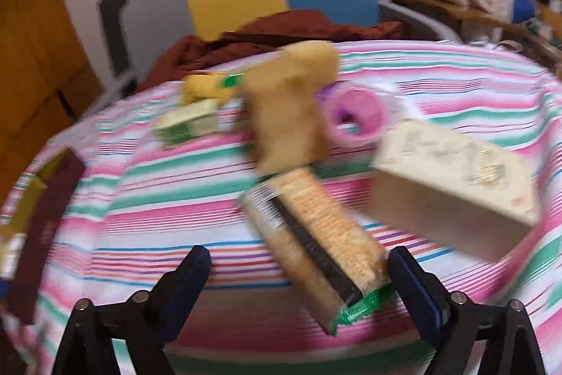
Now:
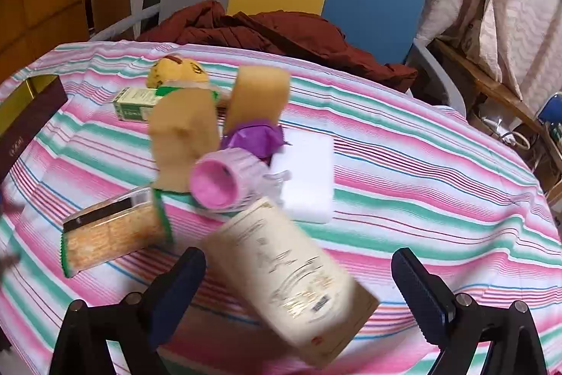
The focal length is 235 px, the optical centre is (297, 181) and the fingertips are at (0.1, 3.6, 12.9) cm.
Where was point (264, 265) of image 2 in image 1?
[442, 160]
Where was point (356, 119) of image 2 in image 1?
[389, 68]
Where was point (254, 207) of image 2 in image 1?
[396, 124]
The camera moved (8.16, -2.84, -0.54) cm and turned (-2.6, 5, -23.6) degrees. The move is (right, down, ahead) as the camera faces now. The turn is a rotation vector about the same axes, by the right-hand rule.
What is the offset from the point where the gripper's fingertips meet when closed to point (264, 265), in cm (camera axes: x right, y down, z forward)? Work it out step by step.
Match in image 1: (442, 160)
Lens distortion: too large to triangulate
Estimated depth: about 11.5 cm
Right of the camera: about -1.7 cm
Down from the camera: about 4.4 cm
Offset = (right, down, depth) - fingertips = (-1.7, 4.4, 11.5) - (0.1, 3.6, 12.9) = (-1.8, 0.8, -1.4) cm
Between the fingers? yes
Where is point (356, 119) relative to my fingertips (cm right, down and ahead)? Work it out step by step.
Match in image 1: (389, 68)
Lens distortion: too large to triangulate
Estimated depth: about 28.8 cm
Right of the camera: about 7.6 cm
Down from the camera: about -7.9 cm
Offset = (right, down, depth) - fingertips = (7.6, -7.9, 28.8) - (0.1, 3.6, 12.9) = (7.5, -11.5, 15.9) cm
Between the fingers? no
